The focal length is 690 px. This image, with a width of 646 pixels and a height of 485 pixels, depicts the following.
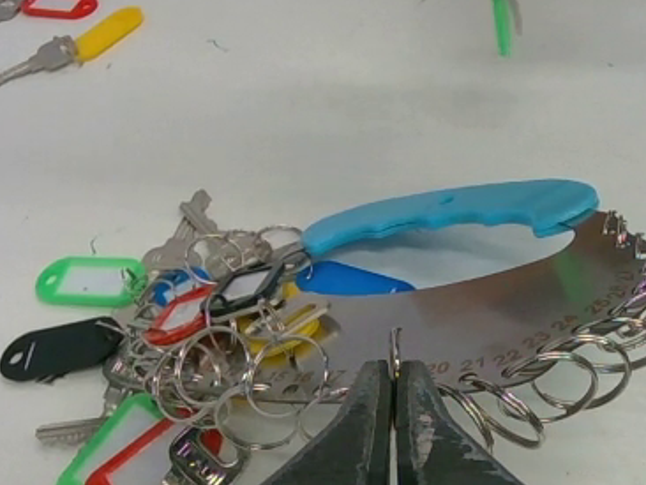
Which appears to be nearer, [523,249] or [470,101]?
[523,249]

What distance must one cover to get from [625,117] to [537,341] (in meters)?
0.173

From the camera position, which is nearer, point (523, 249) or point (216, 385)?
point (216, 385)

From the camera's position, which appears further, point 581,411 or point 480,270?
point 480,270

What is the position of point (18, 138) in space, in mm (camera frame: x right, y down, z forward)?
(-147, -50, 357)

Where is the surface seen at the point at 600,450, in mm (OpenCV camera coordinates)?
(86, 65, 201)

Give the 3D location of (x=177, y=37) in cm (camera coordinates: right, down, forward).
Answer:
(-7.7, -10.9, 38.8)

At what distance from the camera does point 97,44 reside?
391 millimetres

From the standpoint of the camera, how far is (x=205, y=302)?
22.8 cm

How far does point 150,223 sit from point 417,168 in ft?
0.378

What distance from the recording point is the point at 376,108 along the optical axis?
321 millimetres

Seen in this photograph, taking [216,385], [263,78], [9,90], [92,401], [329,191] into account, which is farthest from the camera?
[9,90]

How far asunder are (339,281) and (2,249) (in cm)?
16.1

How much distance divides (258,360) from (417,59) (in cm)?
19.8

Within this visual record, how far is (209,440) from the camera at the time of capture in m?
0.223

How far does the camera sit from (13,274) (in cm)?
30.0

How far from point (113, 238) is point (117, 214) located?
14 mm

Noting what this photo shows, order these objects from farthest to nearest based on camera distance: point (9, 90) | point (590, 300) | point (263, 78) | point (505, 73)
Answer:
point (9, 90)
point (263, 78)
point (505, 73)
point (590, 300)

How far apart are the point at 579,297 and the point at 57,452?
18.3 cm

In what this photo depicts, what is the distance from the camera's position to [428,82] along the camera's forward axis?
0.326 m

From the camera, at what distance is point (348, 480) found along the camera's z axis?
0.270ft

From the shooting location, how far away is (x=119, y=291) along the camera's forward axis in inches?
10.99

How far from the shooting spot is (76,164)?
0.336m
